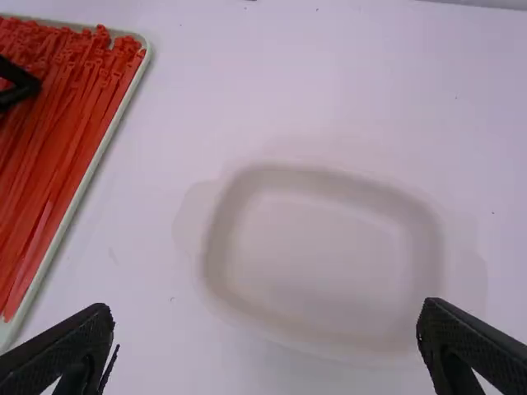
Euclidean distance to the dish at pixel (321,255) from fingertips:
19.4 centimeters
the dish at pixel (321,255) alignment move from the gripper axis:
4.8 centimeters to the right, 9.3 centimeters down
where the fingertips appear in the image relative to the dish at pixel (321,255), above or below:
below
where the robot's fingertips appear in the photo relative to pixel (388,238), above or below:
below
